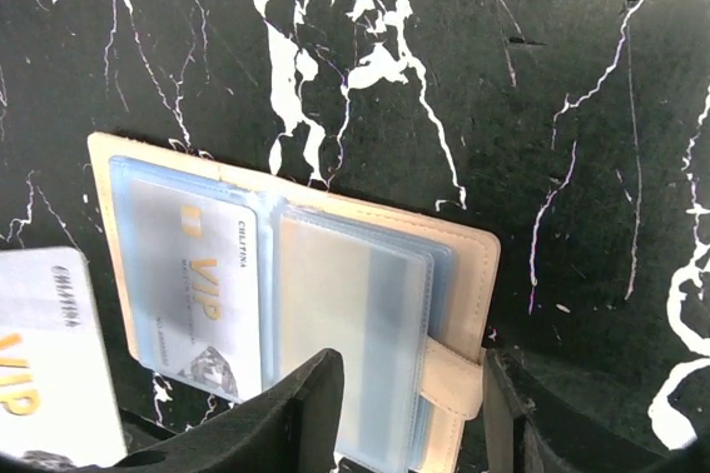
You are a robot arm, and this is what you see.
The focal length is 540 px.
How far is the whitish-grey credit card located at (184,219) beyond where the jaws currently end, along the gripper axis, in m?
Around 0.065 m forward.

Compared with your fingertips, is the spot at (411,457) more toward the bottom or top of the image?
The spot at (411,457) is closer to the bottom edge than the fingertips.

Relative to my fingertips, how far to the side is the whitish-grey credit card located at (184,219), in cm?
Should be 8.3 cm left.

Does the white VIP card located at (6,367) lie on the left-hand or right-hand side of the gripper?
Left.

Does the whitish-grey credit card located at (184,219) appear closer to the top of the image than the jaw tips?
Yes.

